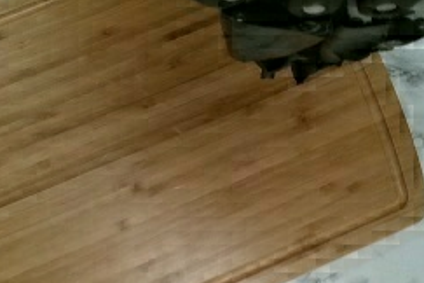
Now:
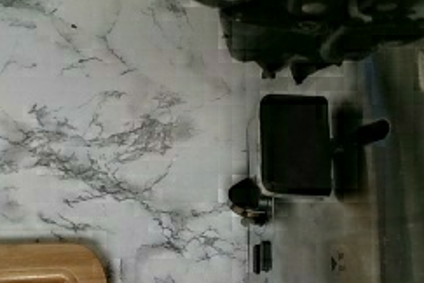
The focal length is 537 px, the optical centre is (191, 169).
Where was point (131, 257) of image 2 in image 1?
out of view
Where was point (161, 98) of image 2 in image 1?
out of view
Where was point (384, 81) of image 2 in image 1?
out of view
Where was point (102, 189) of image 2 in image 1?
out of view
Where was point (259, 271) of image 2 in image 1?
out of view
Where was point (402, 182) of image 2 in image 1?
out of view
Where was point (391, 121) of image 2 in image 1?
out of view
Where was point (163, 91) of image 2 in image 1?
out of view
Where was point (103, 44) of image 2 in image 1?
out of view
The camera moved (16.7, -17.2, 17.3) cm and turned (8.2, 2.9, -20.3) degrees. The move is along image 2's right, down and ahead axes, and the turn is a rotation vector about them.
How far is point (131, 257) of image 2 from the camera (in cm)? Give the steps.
Same point in image 1: out of view, so can't triangulate
Estimated depth ≈ 33.1 cm
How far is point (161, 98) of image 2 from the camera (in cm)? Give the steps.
Same point in image 1: out of view, so can't triangulate
Estimated depth ≈ 36.0 cm
